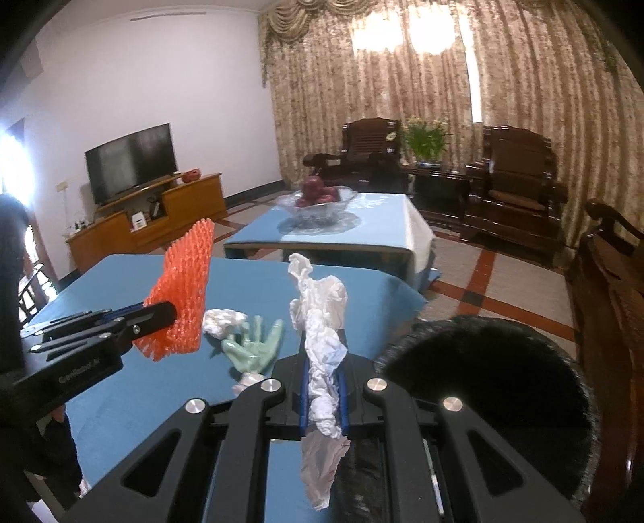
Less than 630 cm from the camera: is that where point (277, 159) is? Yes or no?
yes
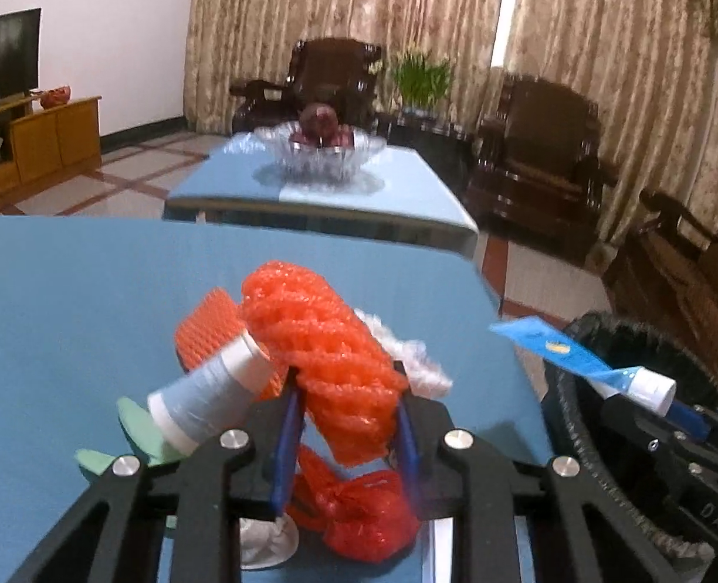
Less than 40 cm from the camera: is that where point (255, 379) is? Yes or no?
yes
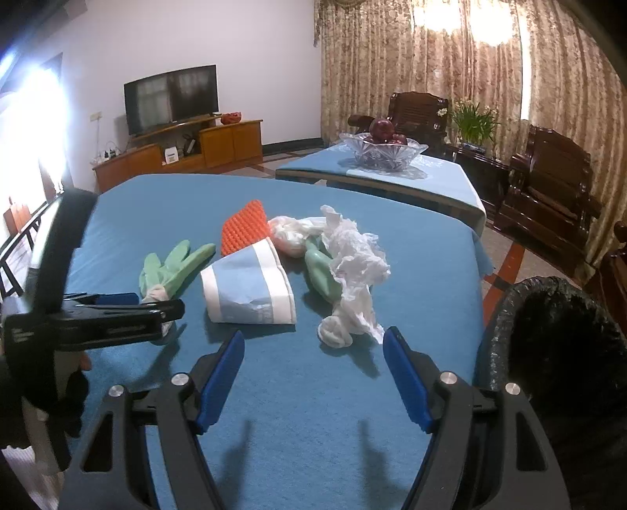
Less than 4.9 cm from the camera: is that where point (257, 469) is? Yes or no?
no
